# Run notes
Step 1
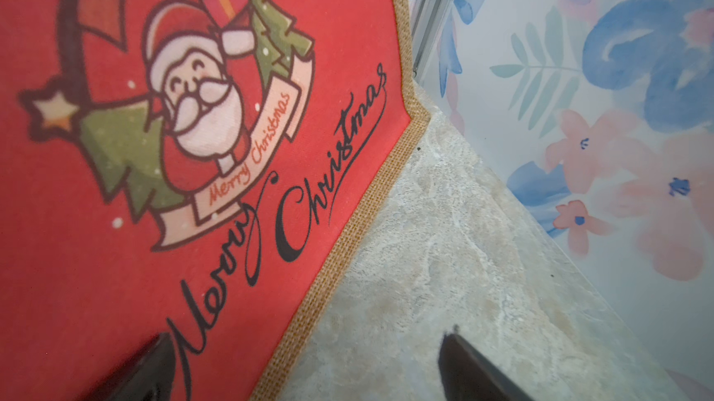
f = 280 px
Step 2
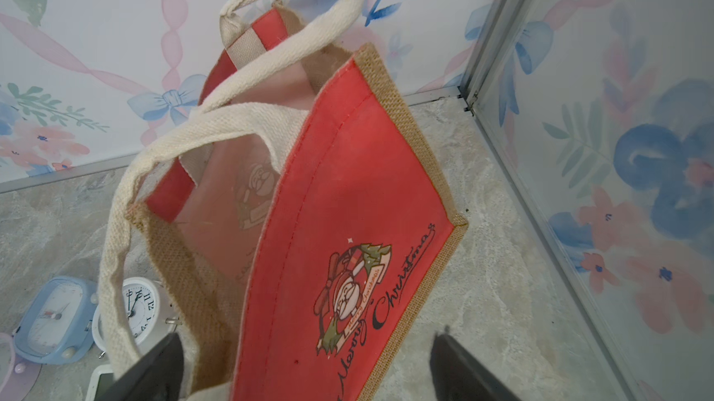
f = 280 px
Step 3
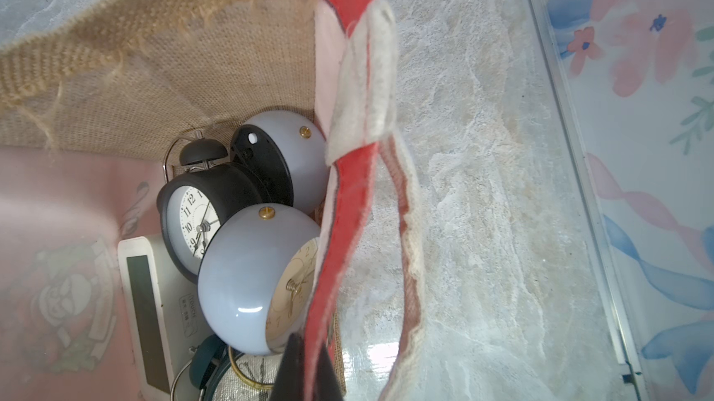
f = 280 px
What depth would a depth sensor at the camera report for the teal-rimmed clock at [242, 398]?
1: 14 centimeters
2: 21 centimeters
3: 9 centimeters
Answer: 2: 21 centimeters
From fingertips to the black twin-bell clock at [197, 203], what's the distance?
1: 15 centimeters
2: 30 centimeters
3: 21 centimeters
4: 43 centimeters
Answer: 1: 15 centimeters
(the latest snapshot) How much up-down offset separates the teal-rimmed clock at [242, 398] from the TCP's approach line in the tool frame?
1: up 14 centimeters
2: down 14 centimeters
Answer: 2: down 14 centimeters
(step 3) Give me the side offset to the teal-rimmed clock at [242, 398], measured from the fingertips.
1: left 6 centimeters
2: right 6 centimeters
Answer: 1: left 6 centimeters
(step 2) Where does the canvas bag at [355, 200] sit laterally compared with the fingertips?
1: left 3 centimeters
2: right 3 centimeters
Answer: 2: right 3 centimeters
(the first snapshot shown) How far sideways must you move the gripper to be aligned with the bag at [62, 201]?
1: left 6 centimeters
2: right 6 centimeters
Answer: 1: left 6 centimeters
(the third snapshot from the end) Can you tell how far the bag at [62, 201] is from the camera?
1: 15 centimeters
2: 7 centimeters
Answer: 2: 7 centimeters
